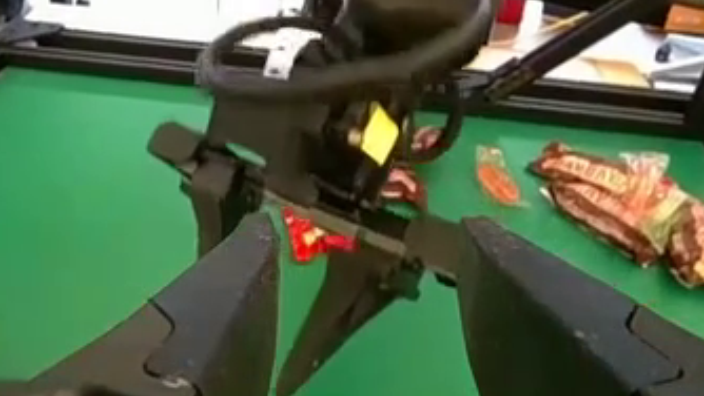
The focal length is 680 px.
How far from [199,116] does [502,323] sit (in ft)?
1.892

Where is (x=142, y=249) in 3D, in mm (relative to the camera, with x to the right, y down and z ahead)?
(-153, 37, 487)

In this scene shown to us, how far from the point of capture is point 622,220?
55.1 centimetres

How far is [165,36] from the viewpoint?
0.731m

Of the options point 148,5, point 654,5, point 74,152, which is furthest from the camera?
point 148,5

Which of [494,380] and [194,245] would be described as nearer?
[494,380]

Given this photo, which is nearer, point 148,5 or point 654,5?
point 654,5

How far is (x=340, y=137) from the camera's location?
27.3 centimetres

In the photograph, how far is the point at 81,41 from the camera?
2.307 feet

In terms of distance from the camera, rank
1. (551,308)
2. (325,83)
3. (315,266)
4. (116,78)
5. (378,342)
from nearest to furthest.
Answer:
(551,308) < (325,83) < (378,342) < (315,266) < (116,78)

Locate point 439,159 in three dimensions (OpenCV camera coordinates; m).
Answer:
(0.076, -0.036, 0.624)

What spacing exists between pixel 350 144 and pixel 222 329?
0.212 m

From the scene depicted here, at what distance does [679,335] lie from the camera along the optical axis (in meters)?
0.072

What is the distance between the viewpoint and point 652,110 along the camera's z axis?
2.337ft

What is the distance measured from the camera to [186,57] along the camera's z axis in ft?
2.300

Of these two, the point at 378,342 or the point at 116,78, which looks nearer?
the point at 378,342

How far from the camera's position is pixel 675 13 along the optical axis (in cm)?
91.1

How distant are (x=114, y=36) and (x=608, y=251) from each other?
52.9 cm

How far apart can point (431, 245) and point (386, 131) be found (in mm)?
51

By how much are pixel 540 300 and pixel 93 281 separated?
43.0 centimetres

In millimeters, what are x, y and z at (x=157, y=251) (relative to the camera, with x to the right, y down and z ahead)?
(-142, 39, 487)

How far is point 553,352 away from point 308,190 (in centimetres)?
24.2

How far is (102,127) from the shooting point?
601 millimetres
